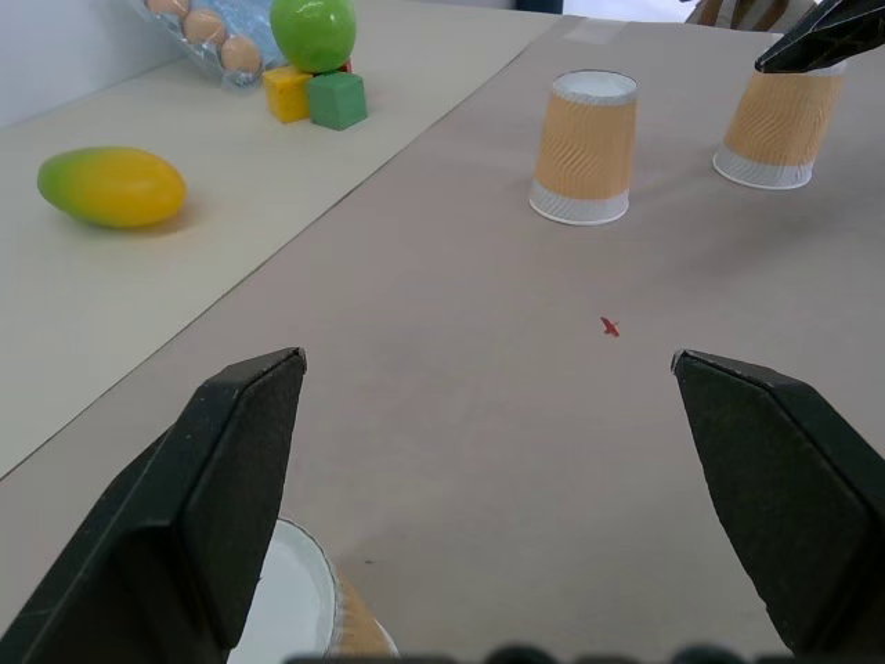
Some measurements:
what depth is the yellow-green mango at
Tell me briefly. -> The yellow-green mango has a depth from the camera of 36.1 cm.
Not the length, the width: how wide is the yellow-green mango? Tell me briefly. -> The real width of the yellow-green mango is roughly 5.5 cm.
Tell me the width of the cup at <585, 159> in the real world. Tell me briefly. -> The real width of the cup at <585, 159> is roughly 5.9 cm.
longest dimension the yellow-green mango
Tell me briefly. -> The longest measurement of the yellow-green mango is around 9.8 cm.
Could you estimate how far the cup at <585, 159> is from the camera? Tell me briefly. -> Relative to the camera, the cup at <585, 159> sits at a depth of 35.0 cm.
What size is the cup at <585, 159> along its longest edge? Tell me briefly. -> In the real world, the longest dimension of the cup at <585, 159> is about 9.8 cm.
